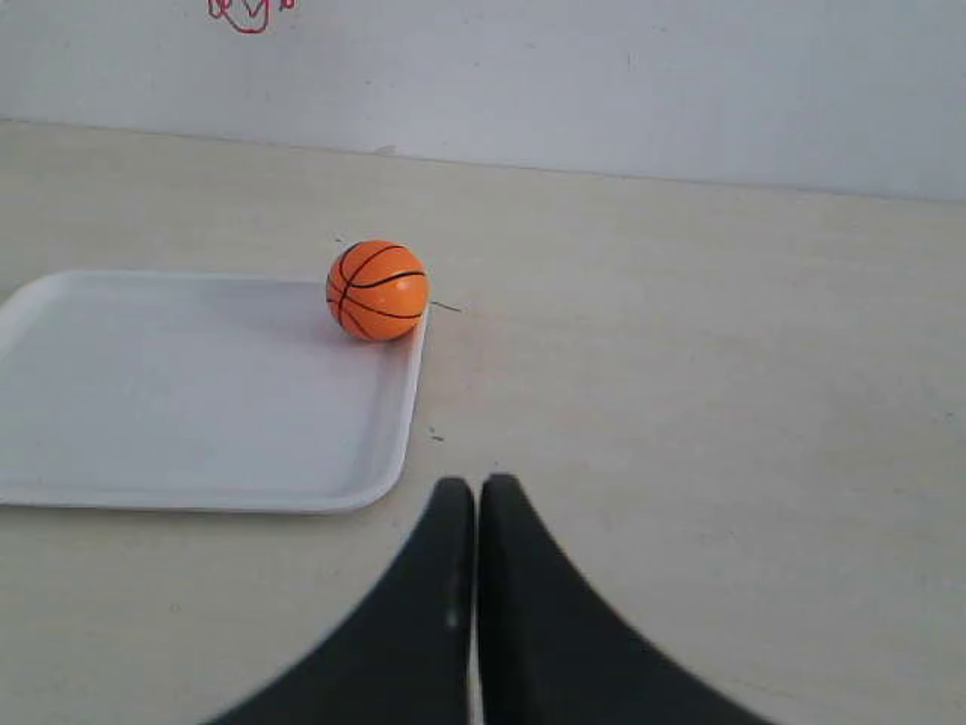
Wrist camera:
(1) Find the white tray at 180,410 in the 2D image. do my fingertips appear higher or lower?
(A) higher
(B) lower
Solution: B
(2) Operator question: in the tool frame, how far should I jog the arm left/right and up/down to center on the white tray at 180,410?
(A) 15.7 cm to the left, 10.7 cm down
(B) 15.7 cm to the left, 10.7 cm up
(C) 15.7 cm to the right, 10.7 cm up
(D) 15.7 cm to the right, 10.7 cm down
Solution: A
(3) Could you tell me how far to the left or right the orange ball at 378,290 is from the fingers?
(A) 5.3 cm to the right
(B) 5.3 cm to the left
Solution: B
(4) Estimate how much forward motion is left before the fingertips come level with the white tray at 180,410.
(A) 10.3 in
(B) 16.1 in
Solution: A
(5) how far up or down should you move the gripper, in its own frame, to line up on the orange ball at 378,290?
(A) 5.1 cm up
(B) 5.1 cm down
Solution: B
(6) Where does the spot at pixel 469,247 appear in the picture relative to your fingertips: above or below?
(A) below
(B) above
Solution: B
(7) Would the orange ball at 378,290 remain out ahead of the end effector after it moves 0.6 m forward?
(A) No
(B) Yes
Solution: A
